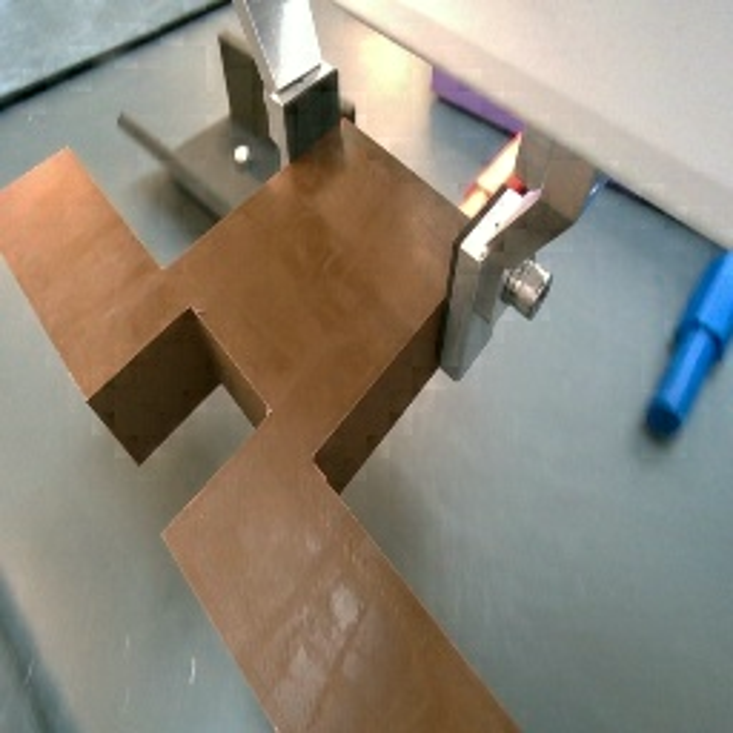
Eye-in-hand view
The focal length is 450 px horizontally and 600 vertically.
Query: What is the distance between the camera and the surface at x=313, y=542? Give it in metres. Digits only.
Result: 0.096
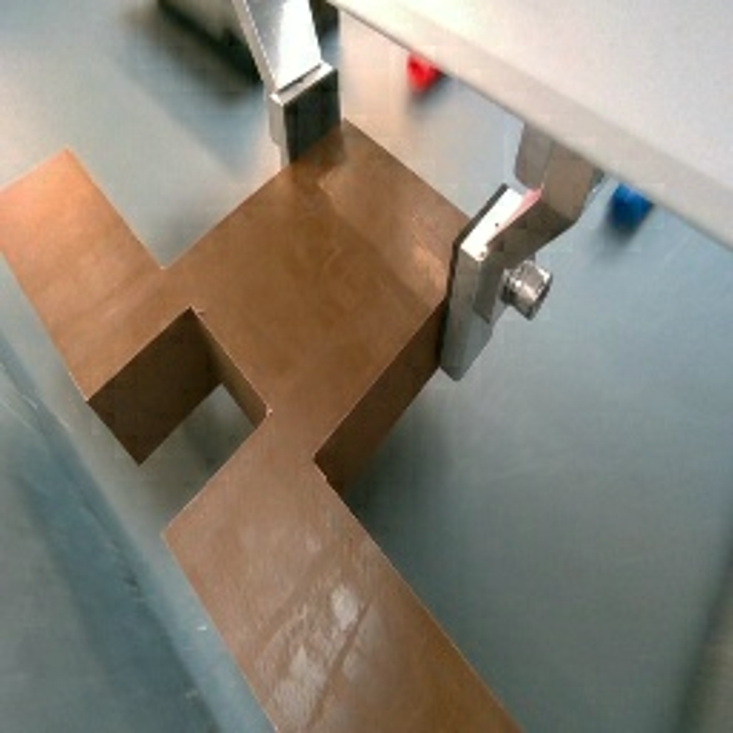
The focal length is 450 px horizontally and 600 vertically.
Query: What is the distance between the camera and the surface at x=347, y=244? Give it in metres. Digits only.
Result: 0.129
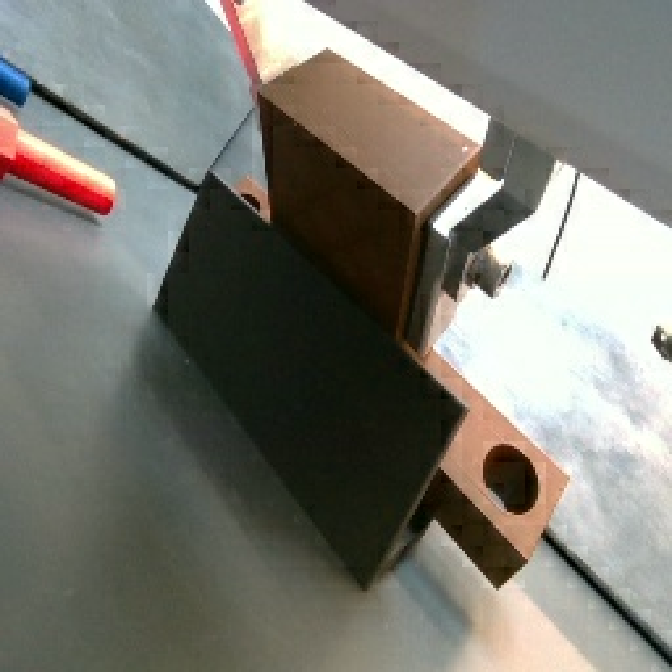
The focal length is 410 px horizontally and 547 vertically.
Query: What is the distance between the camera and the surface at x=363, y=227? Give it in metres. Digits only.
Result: 0.115
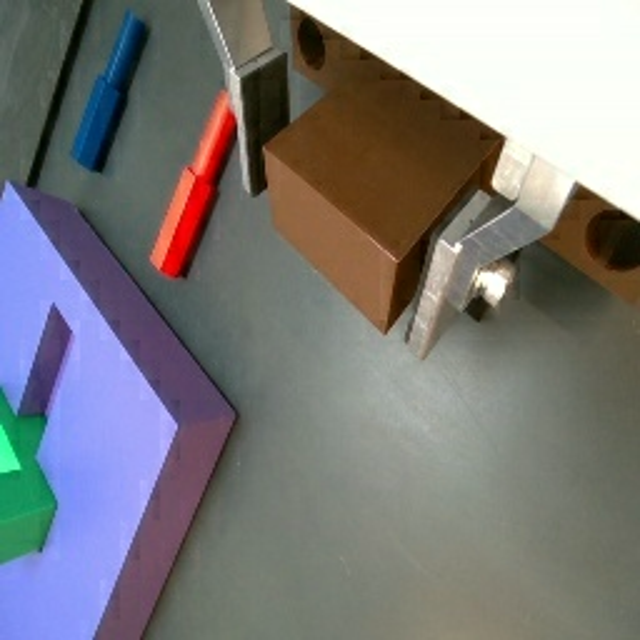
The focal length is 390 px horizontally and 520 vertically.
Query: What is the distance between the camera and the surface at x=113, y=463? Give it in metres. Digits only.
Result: 0.230
